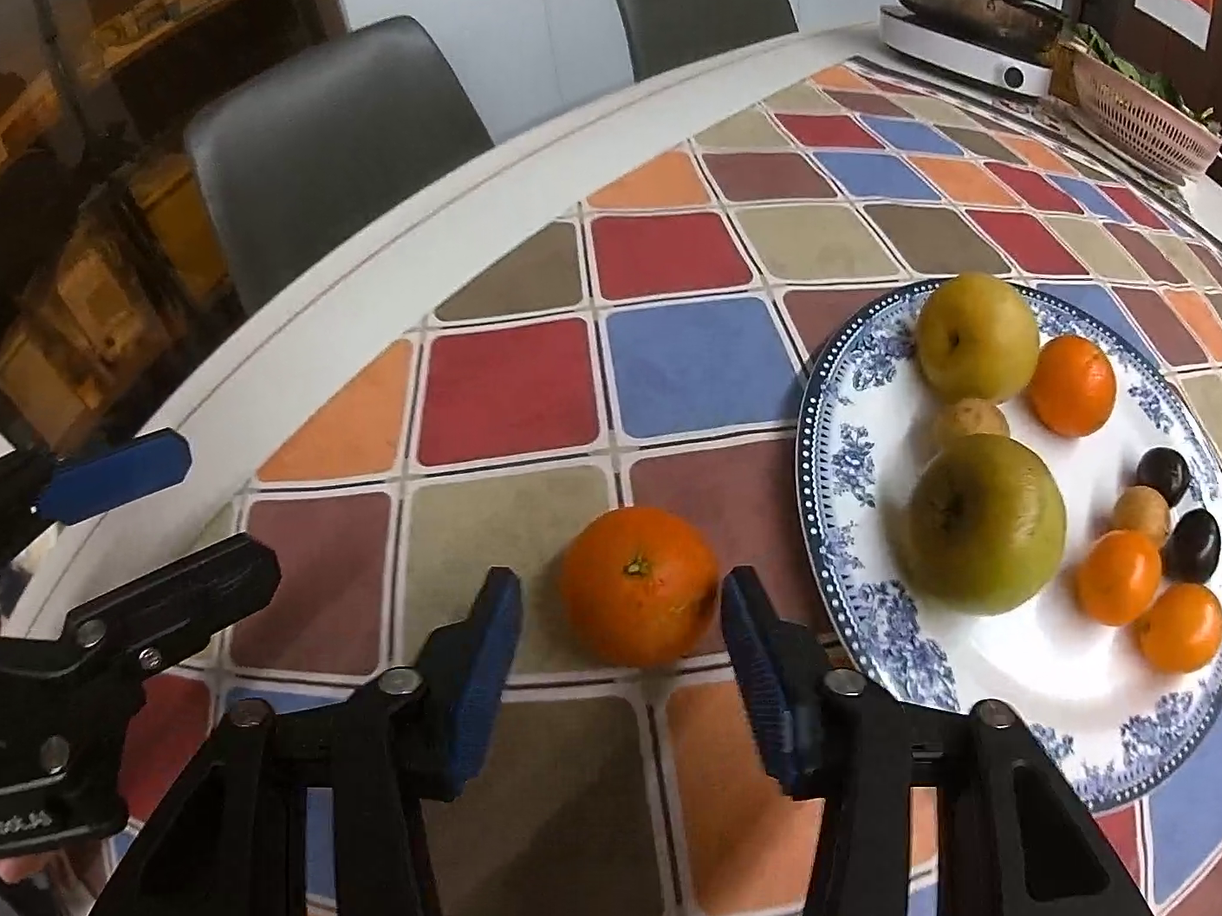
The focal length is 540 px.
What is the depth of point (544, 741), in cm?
12.6
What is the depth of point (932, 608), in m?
0.127
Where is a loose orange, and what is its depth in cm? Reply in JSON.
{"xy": [639, 586], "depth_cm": 11.8}
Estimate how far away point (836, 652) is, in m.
0.131
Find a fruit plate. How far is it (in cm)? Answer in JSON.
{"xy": [836, 446], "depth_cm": 15.8}
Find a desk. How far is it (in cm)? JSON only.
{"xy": [555, 151], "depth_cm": 33.0}
